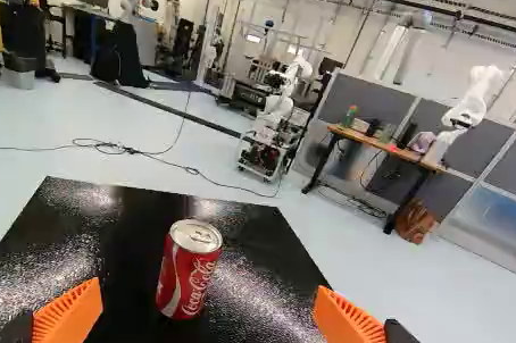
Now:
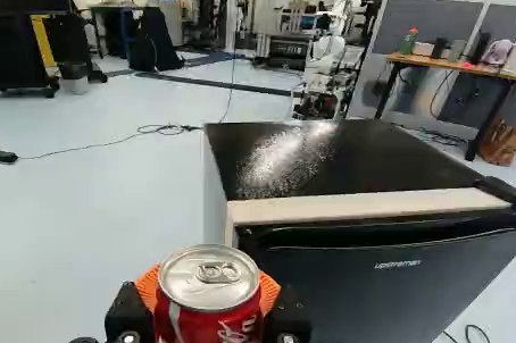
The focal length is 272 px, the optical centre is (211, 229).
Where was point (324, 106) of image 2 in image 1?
[269, 157]
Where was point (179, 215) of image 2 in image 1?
hidden
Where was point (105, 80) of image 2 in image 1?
[57, 80]
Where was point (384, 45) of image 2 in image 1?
[329, 115]
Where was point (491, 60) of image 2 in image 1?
[415, 148]
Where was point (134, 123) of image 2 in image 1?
[71, 133]
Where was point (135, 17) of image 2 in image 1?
[108, 27]
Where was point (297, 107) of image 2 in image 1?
[244, 152]
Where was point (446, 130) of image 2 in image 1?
[371, 200]
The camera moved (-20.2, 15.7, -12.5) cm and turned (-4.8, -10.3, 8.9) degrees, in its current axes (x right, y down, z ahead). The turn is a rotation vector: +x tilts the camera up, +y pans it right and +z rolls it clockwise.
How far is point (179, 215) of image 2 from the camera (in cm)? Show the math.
Match in image 1: hidden, so can't triangulate
Depth by eye ≈ 166.3 cm
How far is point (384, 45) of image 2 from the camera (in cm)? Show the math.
Match in image 1: (329, 115)
Lens distortion: small
Corrected for the turn = (329, 115) rotated by (4.8, 10.3, -8.9) degrees = (375, 50)
Parallax in x = 375 - 384 = -9 px, too small to triangulate
Depth by eye ≈ 283.6 cm
